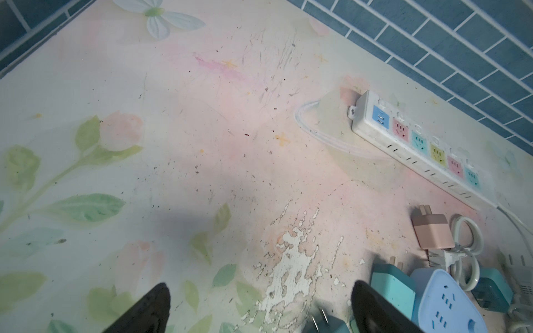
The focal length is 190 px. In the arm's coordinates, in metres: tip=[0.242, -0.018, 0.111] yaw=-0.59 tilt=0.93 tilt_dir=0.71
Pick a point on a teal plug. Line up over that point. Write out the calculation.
Teal plug: at (391, 282)
Where the gripper would land: (224, 275)
Error right in the image ≈ 0.184 m
Error up in the image ≈ -0.008 m
Image right, in the arm's axes = (cos(yaw), sin(yaw)) = (cos(-0.59), sin(-0.59)) = (0.831, -0.556)
Image up, in the arm's axes = (-sin(yaw), cos(yaw)) = (0.556, 0.831)
Move = error right × image right + error up × image up = 0.184 × (0.831, -0.556) + (-0.008) × (0.556, 0.831) = (0.148, -0.109) m
Goal = tip + move = (0.242, -0.018) + (0.148, -0.109) = (0.390, -0.127) m
Length of the move = √(0.148² + (-0.109)²) = 0.184 m
Lined up to begin with (within 0.02 m)? 0.184 ≥ 0.02, so no
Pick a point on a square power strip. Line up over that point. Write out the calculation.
Square power strip: at (380, 124)
Where the gripper would land: (224, 275)
Error right in the image ≈ 0.229 m
Error up in the image ≈ 0.204 m
Image right, in the arm's axes = (cos(yaw), sin(yaw)) = (cos(-0.59), sin(-0.59)) = (0.831, -0.556)
Image up, in the arm's axes = (-sin(yaw), cos(yaw)) = (0.556, 0.831)
Move = error right × image right + error up × image up = 0.229 × (0.831, -0.556) + 0.204 × (0.556, 0.831) = (0.304, 0.042) m
Goal = tip + move = (0.242, -0.018) + (0.304, 0.042) = (0.546, 0.024) m
Length of the move = √(0.304² + 0.042²) = 0.307 m
Lined up to begin with (within 0.02 m)? 0.307 ≥ 0.02, so no
